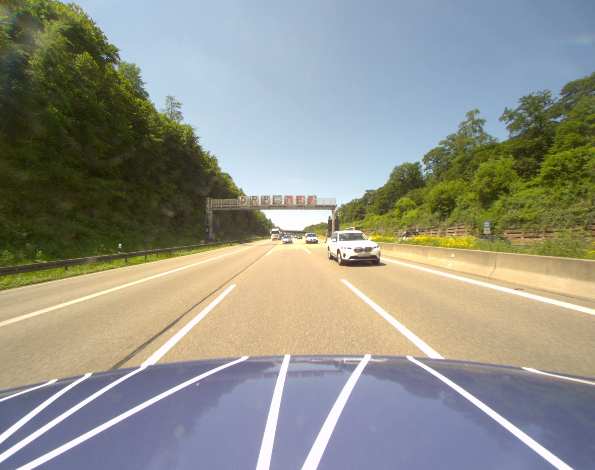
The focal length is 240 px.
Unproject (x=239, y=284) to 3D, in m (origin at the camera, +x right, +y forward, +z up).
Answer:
(-2.07, 8.21, -1.72)

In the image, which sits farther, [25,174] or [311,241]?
[311,241]

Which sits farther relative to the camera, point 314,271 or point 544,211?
point 544,211

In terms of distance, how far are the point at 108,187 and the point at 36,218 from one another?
725cm

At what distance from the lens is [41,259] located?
1230 cm

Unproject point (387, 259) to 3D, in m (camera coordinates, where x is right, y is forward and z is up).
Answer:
(5.32, 14.42, -1.44)

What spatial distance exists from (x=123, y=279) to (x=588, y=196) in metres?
40.2

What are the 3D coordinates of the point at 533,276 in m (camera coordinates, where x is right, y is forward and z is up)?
(5.88, 6.20, -1.03)

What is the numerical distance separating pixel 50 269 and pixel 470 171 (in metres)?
96.2

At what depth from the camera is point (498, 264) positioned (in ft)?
23.7

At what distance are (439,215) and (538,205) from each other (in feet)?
59.2

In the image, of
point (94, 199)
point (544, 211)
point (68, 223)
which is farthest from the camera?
point (544, 211)

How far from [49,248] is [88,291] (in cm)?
987

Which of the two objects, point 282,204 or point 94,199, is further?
point 282,204

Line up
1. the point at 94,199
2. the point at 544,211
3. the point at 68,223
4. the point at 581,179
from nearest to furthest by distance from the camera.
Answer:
the point at 68,223
the point at 94,199
the point at 581,179
the point at 544,211

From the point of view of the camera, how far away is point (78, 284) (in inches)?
349

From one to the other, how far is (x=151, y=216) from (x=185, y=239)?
5330 millimetres

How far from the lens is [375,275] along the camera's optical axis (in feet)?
30.4

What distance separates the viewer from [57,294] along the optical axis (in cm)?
728

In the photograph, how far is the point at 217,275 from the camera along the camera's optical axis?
1032 centimetres

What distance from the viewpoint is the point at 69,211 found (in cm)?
1896

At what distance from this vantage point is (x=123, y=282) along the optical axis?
8976 millimetres

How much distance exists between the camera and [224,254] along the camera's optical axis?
73.6 feet
